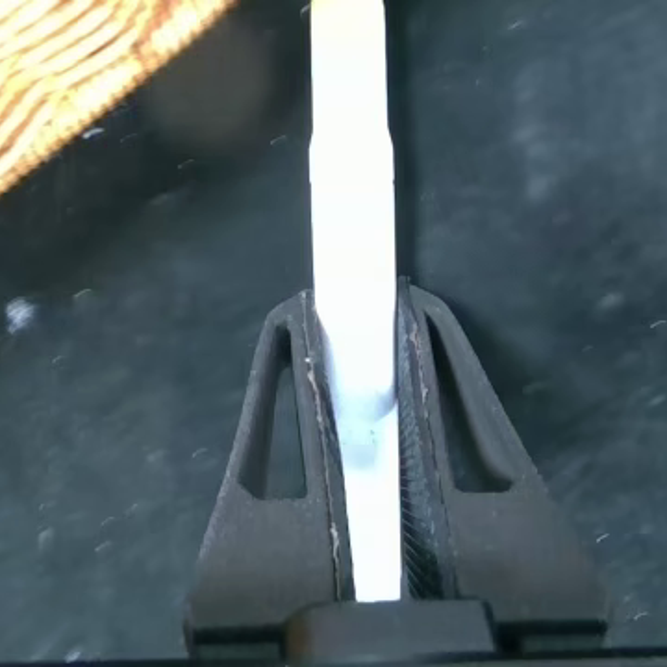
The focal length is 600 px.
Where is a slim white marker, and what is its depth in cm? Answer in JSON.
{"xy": [349, 186], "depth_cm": 10.3}
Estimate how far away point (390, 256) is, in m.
0.104
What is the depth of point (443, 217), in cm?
12.2
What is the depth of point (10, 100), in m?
0.102
